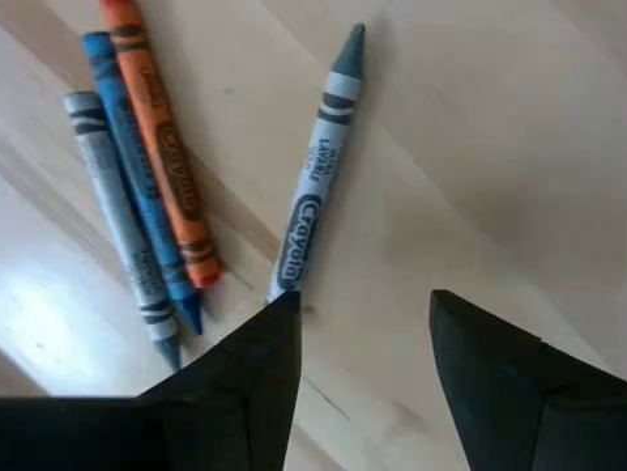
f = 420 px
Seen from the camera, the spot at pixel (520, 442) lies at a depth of 0.064 m.
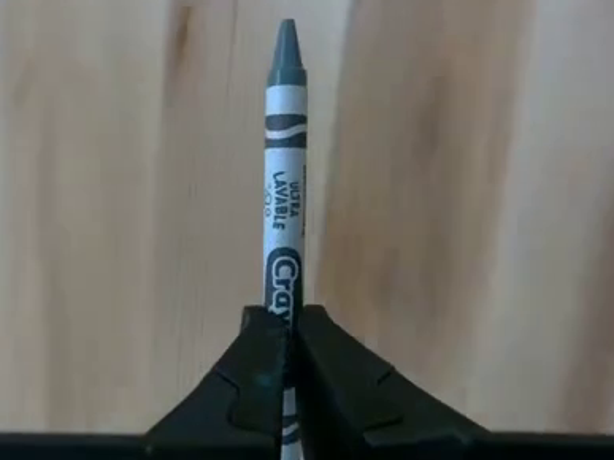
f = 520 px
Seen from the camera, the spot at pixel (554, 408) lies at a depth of 0.148 m.
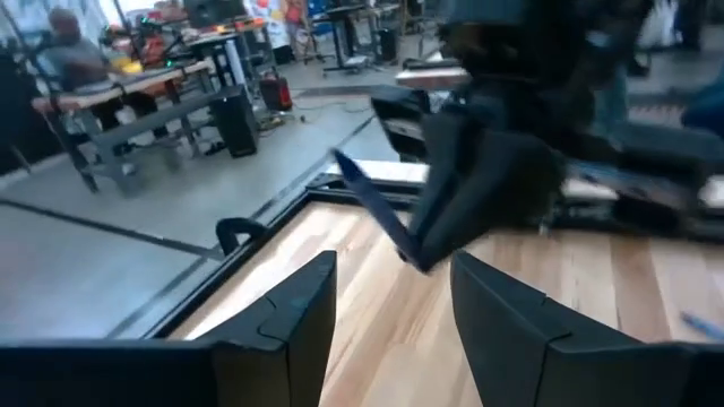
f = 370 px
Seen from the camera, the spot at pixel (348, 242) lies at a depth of 0.589 m.
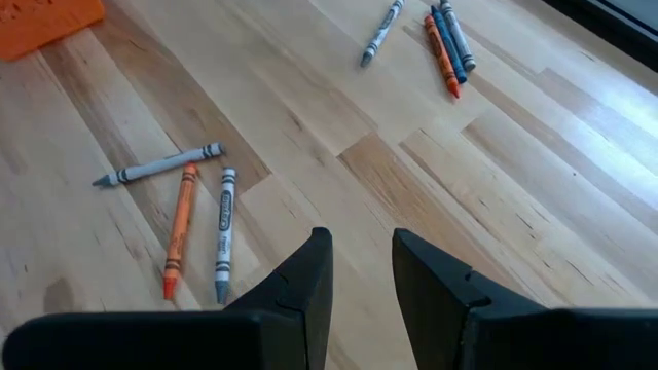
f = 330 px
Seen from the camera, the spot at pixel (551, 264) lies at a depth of 0.220 m.
